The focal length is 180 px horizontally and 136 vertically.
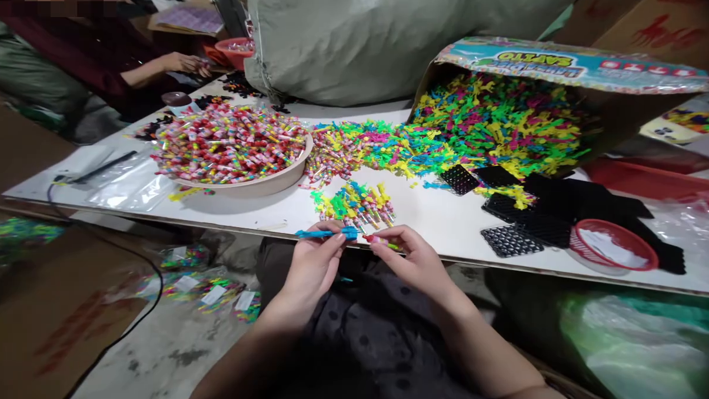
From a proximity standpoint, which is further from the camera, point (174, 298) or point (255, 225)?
point (174, 298)

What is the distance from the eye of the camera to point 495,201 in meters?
0.501

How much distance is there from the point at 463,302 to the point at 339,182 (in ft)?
1.336

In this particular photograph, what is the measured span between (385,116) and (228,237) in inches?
44.26

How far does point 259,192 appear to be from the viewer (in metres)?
0.477

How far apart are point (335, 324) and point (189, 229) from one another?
1.111m

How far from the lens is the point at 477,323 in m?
0.216

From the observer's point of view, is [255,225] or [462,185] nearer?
[255,225]

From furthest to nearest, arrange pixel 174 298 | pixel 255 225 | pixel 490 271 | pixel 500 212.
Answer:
pixel 490 271, pixel 174 298, pixel 500 212, pixel 255 225

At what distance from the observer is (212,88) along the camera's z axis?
85.4cm

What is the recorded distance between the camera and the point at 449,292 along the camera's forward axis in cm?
21.1

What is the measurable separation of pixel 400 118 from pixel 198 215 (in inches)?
32.25

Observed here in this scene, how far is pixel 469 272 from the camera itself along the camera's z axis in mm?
971

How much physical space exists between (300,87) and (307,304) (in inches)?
33.51

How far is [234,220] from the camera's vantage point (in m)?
0.429

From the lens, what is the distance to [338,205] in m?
0.456

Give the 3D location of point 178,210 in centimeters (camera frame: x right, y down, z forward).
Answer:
(-43.3, 3.7, 43.9)

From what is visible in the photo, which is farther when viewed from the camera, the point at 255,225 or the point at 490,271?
the point at 490,271

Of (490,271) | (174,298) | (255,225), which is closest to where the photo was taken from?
(255,225)

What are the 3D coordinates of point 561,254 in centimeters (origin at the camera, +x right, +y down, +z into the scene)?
(47.0, 16.5, 43.7)

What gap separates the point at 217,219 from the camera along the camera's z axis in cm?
42.9

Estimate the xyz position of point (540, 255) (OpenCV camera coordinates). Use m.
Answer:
(0.414, 0.166, 0.428)

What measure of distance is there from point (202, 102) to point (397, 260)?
3.321 ft
